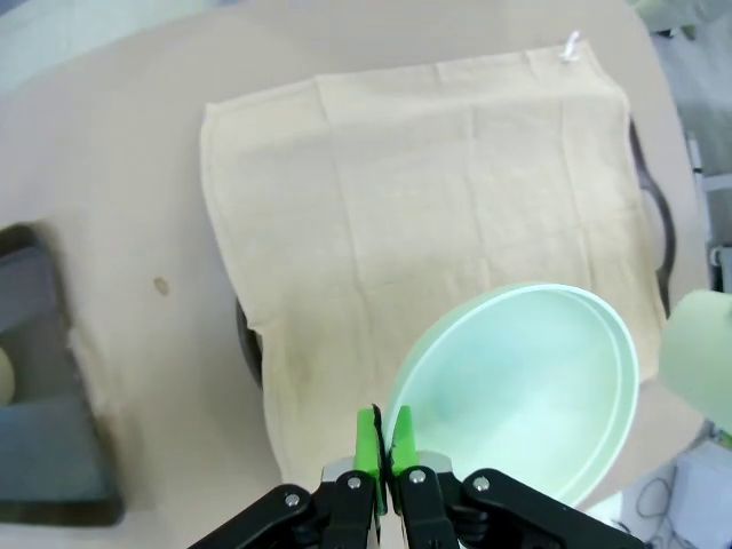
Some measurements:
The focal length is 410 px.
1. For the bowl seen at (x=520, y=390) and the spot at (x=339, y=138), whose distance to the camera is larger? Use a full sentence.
Of the bowl seen at (x=520, y=390) and the spot at (x=339, y=138), the one farther from the camera is the spot at (x=339, y=138).
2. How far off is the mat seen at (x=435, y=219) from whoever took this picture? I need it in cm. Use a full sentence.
Seen from the camera, the mat seen at (x=435, y=219) lies at a depth of 33.8cm.
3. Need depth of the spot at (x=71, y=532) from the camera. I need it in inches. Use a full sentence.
In this image, the depth of the spot at (x=71, y=532) is roughly 10.9in.
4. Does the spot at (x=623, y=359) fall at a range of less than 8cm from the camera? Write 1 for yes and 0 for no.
0
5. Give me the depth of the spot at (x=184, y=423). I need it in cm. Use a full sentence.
From the lens, the spot at (x=184, y=423) is about 30.7cm away.
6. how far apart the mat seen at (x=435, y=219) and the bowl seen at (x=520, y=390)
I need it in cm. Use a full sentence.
The distance of the mat seen at (x=435, y=219) from the bowl seen at (x=520, y=390) is about 19.8cm.
